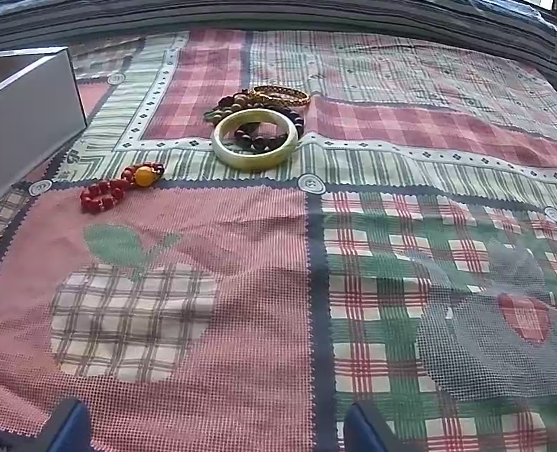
The distance from the camera to pixel (380, 397) is 8 in.
From the lens, pixel (80, 195) is about 13 in away.
Comparing pixel (256, 36) with pixel (137, 107), the nearer to the camera is pixel (137, 107).
Seen from the camera, pixel (372, 246) lies at a depth of 12 in.
From the camera's viewpoint, the closer of pixel (15, 235) and pixel (336, 96) is pixel (15, 235).
